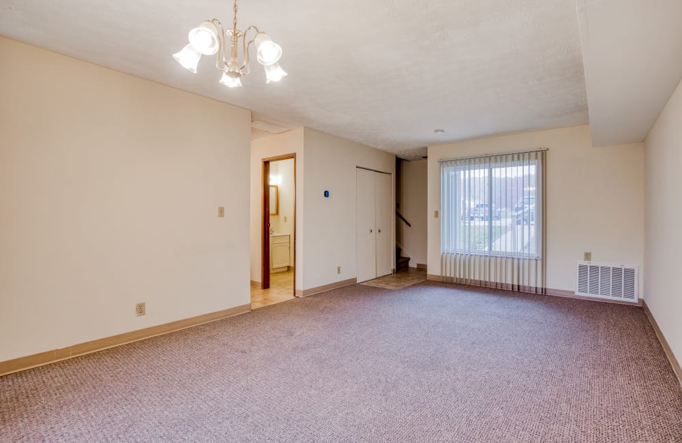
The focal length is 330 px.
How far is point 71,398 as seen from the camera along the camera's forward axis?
218 centimetres

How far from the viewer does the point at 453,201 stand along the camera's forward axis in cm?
576

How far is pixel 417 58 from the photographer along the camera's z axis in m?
2.78

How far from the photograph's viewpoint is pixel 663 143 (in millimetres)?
3072

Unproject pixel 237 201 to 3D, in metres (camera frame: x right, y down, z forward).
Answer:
(-1.25, -0.24, 4.05)

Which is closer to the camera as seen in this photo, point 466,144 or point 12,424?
point 12,424

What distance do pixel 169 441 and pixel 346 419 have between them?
0.96 metres

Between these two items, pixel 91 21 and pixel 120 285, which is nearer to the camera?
pixel 91 21

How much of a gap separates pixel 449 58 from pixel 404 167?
5.08 metres

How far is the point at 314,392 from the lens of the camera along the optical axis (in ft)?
7.36

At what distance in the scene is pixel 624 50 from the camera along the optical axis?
77.3 inches

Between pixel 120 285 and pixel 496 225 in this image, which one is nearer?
pixel 120 285

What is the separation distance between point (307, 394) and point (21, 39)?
3.35 meters

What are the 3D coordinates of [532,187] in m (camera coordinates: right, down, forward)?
(2.87, -0.52, 5.02)

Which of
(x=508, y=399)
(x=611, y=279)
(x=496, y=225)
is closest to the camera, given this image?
(x=508, y=399)

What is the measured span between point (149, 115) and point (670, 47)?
13.2ft

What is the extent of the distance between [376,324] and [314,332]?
2.30 ft

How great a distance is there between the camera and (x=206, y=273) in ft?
12.3

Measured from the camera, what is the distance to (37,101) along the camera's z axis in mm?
2637

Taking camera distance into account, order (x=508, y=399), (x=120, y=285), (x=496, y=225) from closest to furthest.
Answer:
1. (x=508, y=399)
2. (x=120, y=285)
3. (x=496, y=225)

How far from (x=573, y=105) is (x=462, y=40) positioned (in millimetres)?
2299

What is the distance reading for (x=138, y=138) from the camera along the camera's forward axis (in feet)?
10.5

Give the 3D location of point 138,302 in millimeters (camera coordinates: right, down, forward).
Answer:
(-1927, 770, 3189)
